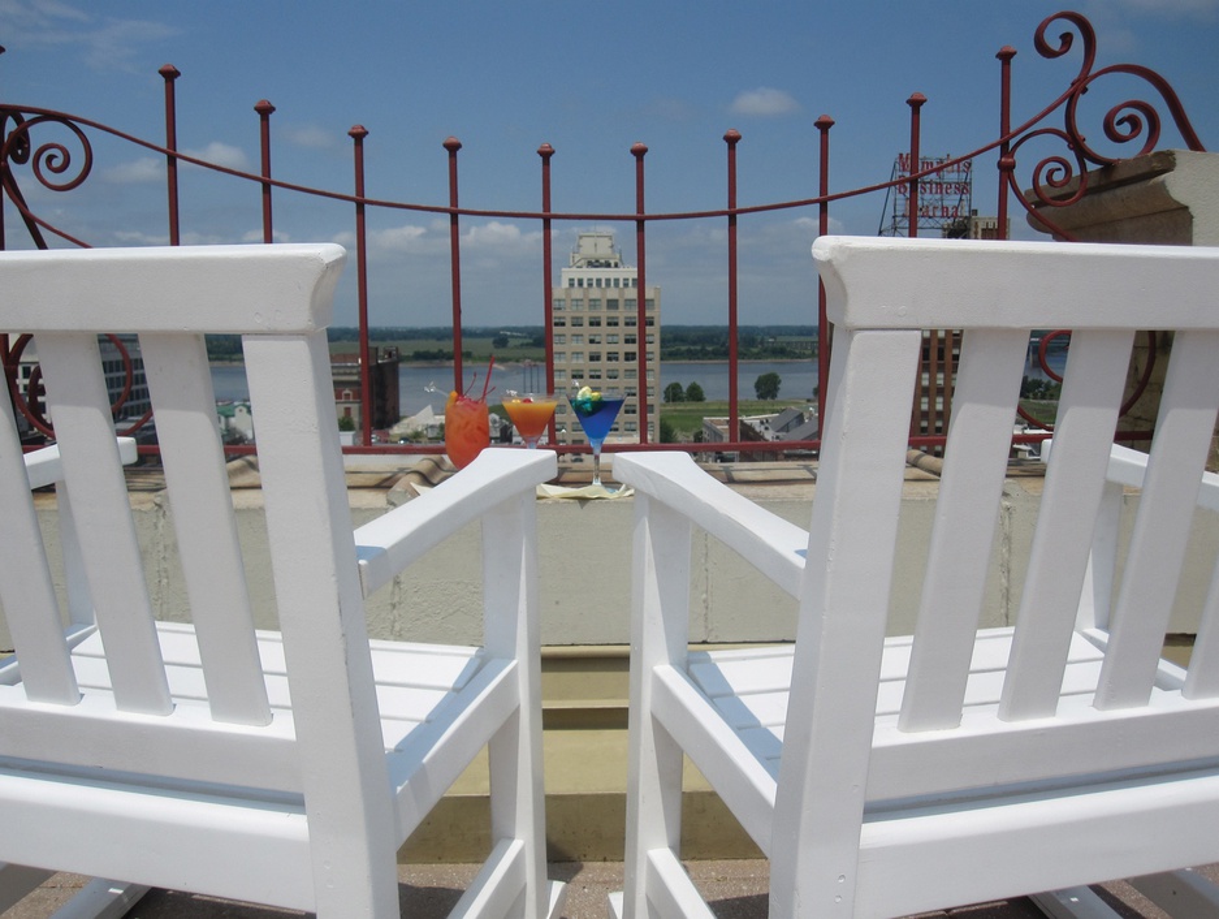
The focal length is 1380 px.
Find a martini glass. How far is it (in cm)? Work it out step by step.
Location: (595, 421)
Endpoints: (593, 389), (599, 484)
Span in the image = sqrt((599 - 593)^2 + (484 - 389)^2) = 95 px
Physical span: about 17.0 cm
Depth = focal length * physical span / span in the image = 1380 * 17.0 / 95 = 246.9 cm
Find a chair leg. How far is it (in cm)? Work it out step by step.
Location: (645, 729)
Endpoints: (642, 917), (661, 507)
Span in the image = sqrt((661 - 642)^2 + (917 - 507)^2) = 410 px
Physical span: about 55.9 cm
Depth = focal length * physical span / span in the image = 1380 * 55.9 / 410 = 188.2 cm
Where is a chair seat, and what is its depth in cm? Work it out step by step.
Location: (770, 682)
Endpoints: (704, 694), (1180, 671)
Span in the image = sqrt((1180 - 704)^2 + (694 - 671)^2) = 477 px
Physical span: about 60.9 cm
Depth = focal length * physical span / span in the image = 1380 * 60.9 / 477 = 176.2 cm
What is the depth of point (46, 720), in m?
1.512
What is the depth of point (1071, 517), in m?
1.386
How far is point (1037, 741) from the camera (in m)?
1.460
